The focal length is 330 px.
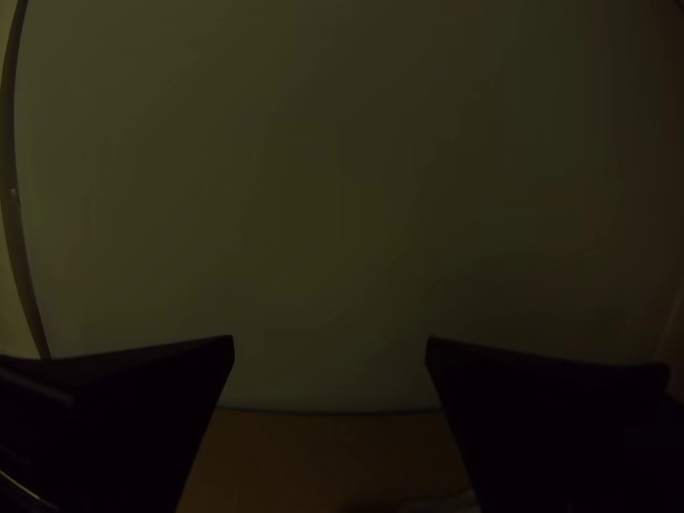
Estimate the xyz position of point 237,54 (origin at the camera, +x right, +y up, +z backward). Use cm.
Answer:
(-13.5, 26.7, -35.6)

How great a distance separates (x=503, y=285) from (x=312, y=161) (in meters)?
0.394

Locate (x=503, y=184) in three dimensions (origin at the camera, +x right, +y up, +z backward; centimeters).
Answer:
(26.0, 11.5, -47.4)

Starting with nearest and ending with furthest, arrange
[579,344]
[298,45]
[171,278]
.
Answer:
[298,45] → [171,278] → [579,344]

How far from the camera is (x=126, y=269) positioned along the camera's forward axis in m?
0.455

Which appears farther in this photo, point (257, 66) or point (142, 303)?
point (142, 303)

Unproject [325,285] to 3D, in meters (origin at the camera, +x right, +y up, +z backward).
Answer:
(-0.025, -0.044, -0.500)

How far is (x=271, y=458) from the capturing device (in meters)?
0.485

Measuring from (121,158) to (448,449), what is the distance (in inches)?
29.36

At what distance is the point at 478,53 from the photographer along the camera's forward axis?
389 millimetres

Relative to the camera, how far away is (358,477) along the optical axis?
45.8cm

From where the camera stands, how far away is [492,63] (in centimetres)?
39.7

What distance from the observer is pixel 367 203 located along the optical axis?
0.462 m

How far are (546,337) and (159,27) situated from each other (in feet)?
2.952

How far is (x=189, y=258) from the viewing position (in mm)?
461

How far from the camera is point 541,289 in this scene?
0.557m

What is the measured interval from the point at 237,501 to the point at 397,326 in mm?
398

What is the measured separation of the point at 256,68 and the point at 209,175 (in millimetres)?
160

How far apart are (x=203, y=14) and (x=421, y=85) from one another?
1.040 ft

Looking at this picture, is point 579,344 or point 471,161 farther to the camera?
point 579,344

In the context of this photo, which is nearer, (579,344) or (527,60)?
(527,60)

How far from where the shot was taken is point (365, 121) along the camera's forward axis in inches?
16.44

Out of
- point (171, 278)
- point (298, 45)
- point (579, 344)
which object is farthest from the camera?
point (579, 344)
